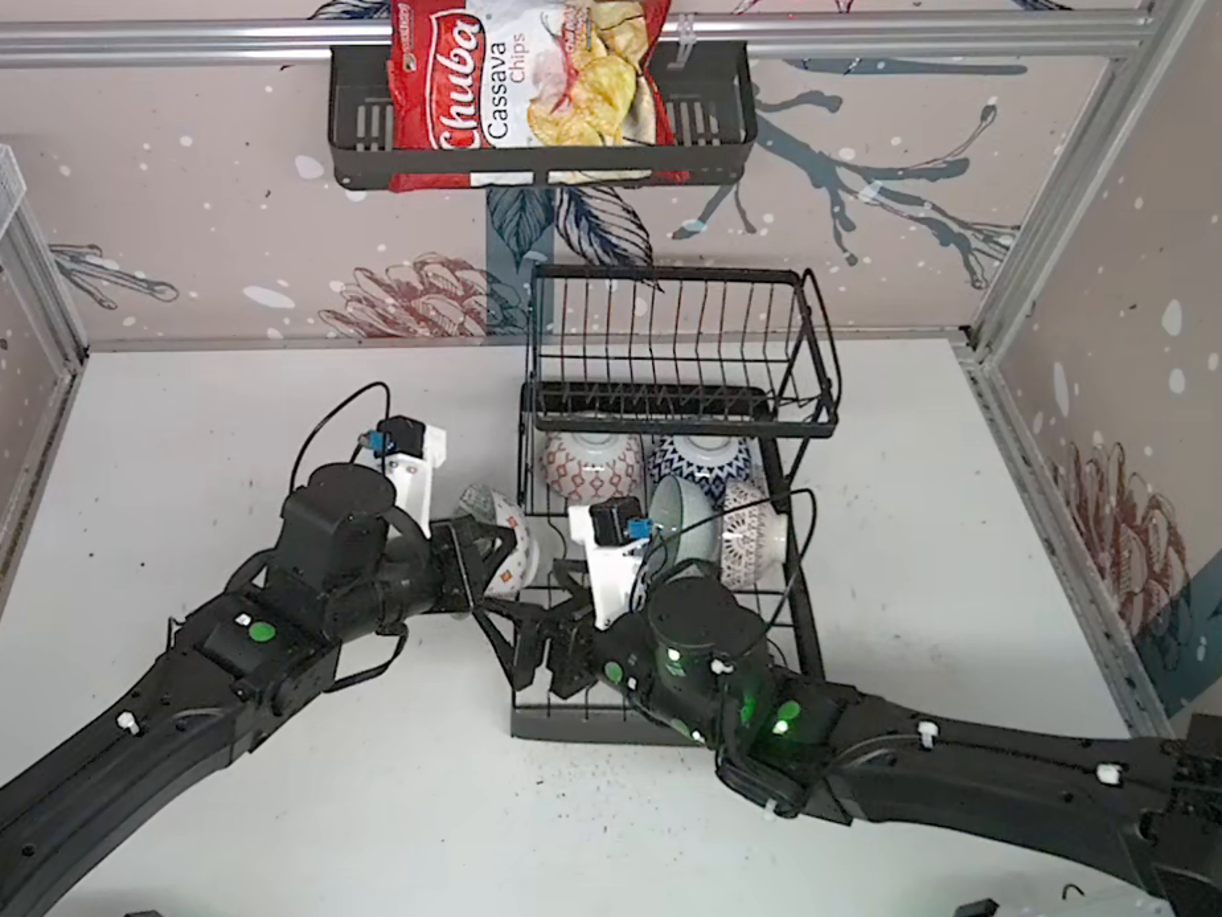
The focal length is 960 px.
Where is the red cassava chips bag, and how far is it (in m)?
(467, 72), 0.883 m
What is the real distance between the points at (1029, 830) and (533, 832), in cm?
45.4
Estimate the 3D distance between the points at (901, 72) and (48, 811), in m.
1.006
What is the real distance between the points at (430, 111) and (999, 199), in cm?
68.5
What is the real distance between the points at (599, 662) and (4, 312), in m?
0.850
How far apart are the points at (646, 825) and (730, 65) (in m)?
0.721
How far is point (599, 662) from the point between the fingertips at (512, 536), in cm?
12.9
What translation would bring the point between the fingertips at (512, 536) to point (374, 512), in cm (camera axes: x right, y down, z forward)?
-9.1, -3.6, -18.1
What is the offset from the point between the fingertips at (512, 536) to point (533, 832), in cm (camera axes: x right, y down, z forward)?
2.2, 27.3, 8.0
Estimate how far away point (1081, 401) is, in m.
1.107
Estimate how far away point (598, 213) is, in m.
1.145
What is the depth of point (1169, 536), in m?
0.949
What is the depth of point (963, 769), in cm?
52.8
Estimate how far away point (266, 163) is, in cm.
107.7
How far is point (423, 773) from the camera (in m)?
0.886
